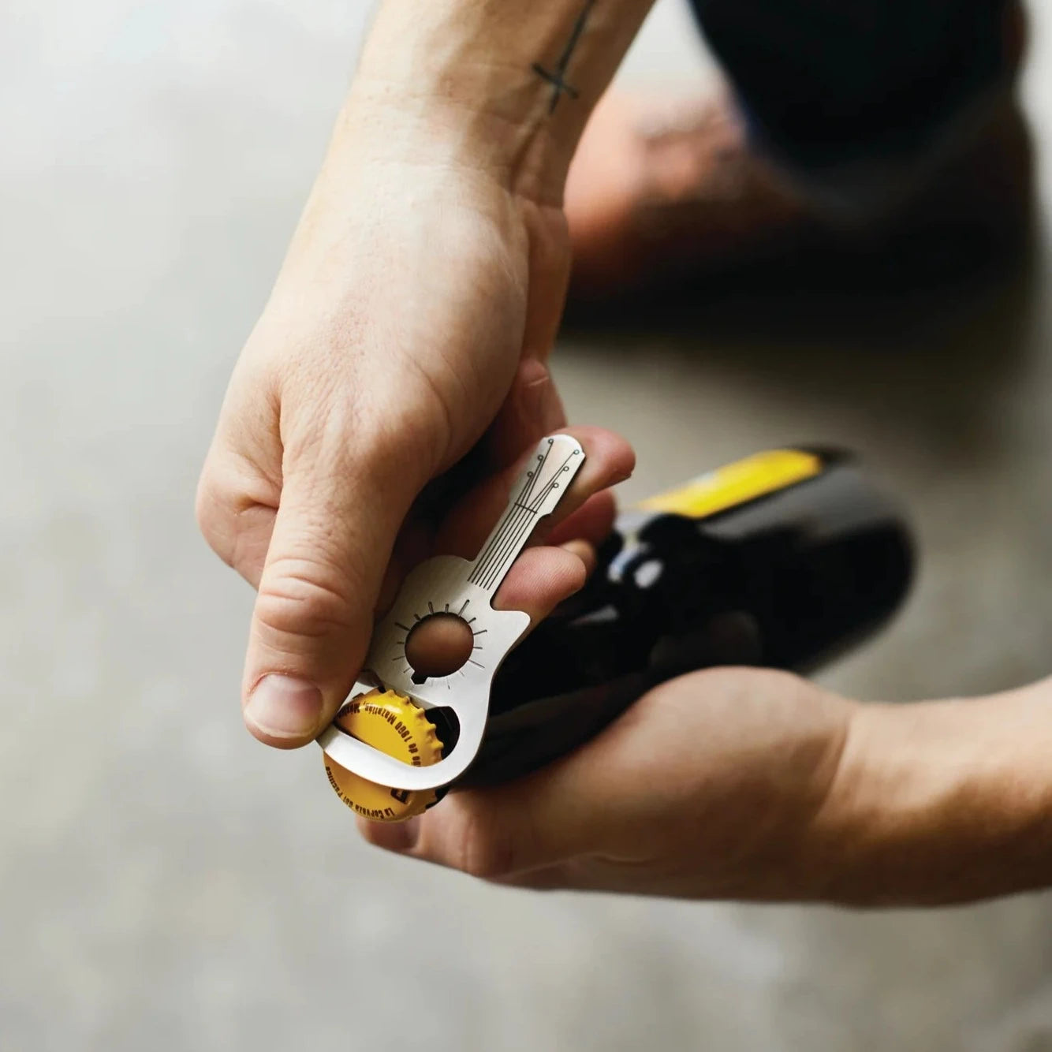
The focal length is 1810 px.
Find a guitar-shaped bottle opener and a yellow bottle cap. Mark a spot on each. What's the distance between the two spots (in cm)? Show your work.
Guitar-shaped bottle opener: at (466, 605), depth ≈ 41.0 cm
Yellow bottle cap: at (393, 740), depth ≈ 38.2 cm
Difference across the image ≈ 3.1 cm
Depth difference = 41.0 - 38.2 = 2.8 cm
Total distance = √(difference across the image² + depth difference²) = √(3.1² + 2.8²) = 4.2 cm
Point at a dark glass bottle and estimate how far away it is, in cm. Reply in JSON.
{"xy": [705, 600], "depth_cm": 49.3}
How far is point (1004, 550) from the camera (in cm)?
64.7
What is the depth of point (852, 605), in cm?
56.1
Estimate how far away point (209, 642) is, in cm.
65.7
